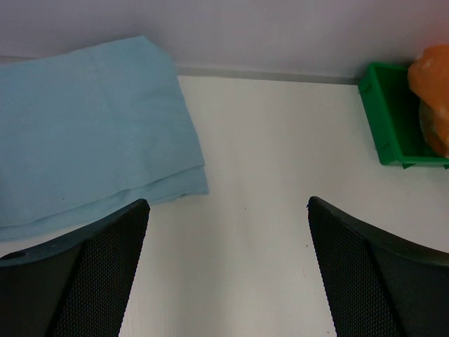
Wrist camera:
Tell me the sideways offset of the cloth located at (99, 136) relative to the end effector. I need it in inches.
Left by 7.8 in.
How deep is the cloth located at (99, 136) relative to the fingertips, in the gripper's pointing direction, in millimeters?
Approx. 230 mm.
